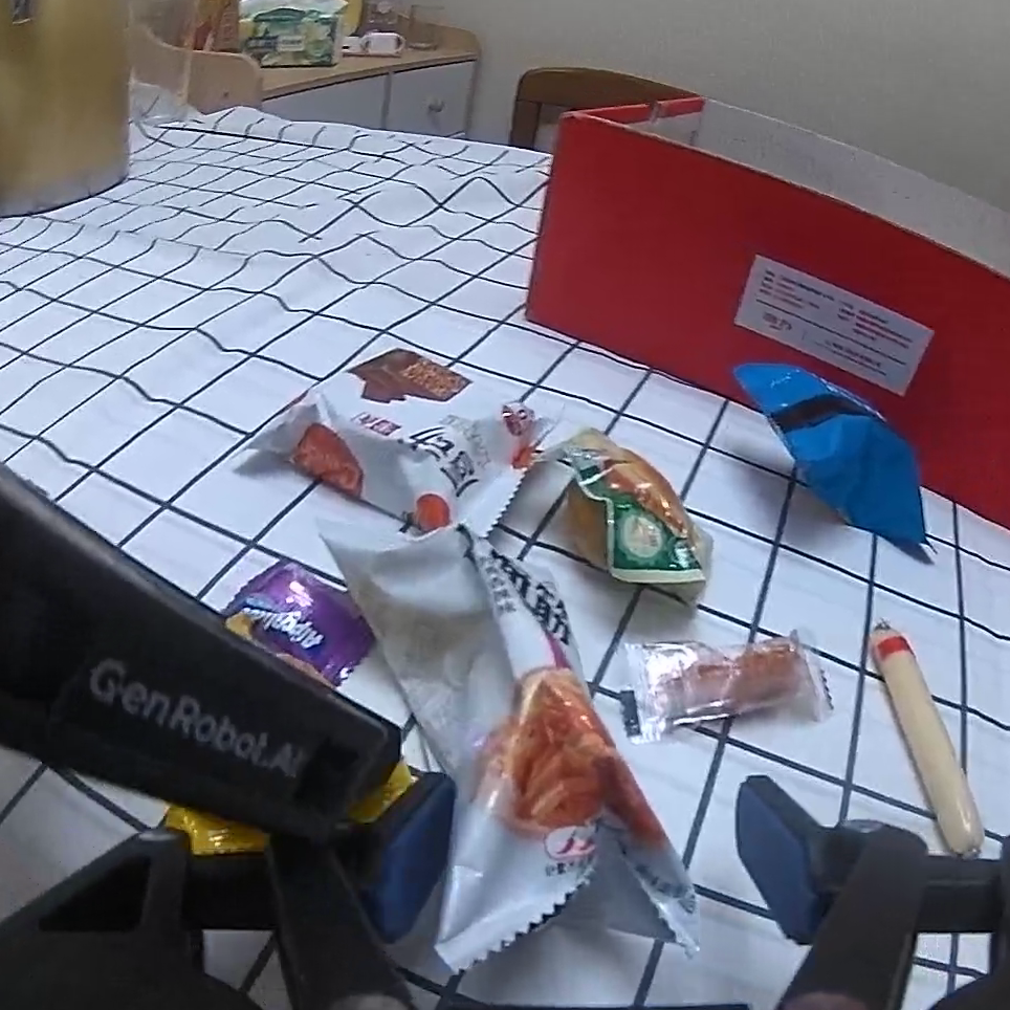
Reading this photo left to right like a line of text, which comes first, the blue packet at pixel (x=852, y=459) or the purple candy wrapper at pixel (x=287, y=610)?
The purple candy wrapper
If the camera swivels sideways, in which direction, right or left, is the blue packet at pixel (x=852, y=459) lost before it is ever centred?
Left
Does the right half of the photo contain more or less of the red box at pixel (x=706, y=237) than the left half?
More
